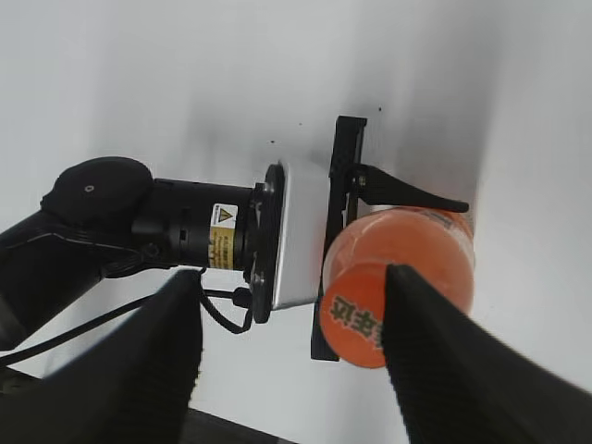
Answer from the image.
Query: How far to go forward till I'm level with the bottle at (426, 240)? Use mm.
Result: 53 millimeters more.
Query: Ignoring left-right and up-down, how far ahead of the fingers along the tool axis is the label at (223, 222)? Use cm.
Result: Roughly 14.1 centimeters ahead of the tips.
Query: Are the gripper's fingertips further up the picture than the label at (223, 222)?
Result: No.
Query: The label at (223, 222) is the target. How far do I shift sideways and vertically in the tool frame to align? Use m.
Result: It's 0.039 meters to the left and 0.047 meters down in the gripper's frame.
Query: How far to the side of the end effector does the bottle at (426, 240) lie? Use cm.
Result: 5.2 centimeters to the right, more or less.
